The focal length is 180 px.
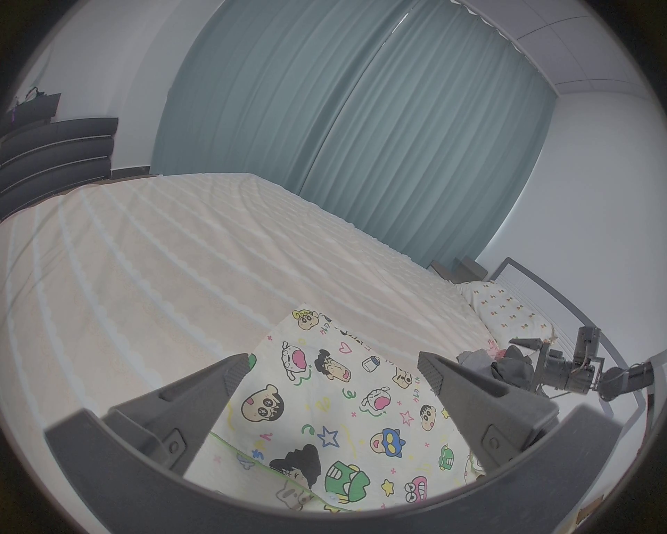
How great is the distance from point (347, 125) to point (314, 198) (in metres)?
0.593

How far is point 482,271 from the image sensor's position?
4.136ft

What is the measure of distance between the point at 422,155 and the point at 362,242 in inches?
35.94

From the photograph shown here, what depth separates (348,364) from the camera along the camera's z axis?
0.263m

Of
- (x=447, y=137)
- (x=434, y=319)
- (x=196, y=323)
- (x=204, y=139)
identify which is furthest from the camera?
(x=204, y=139)

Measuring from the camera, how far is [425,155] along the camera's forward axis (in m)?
1.121

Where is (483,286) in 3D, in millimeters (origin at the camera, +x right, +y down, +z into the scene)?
(1045, 139, 1014)

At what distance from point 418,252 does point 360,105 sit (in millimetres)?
1252

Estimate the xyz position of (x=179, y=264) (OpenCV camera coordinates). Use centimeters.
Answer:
(-26.1, -0.4, 25.1)

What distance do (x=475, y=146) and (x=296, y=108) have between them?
55.72 inches

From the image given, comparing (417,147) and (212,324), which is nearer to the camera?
(212,324)

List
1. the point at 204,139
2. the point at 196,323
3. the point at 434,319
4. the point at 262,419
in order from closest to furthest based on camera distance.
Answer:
the point at 262,419, the point at 196,323, the point at 434,319, the point at 204,139

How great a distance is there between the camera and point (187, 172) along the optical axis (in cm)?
123.2

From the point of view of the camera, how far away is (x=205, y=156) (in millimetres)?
1182

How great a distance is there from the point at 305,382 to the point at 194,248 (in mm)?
312

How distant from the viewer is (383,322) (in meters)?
0.407

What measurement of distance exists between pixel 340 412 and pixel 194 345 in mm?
199

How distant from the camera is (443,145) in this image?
1067 millimetres

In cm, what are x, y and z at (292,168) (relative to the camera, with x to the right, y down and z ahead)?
(-29.2, -72.3, 122.0)

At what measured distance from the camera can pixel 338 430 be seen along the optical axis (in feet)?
0.549

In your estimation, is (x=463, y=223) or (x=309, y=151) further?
(x=463, y=223)

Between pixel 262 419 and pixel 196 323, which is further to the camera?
pixel 196 323

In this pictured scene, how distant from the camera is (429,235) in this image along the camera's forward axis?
1404mm
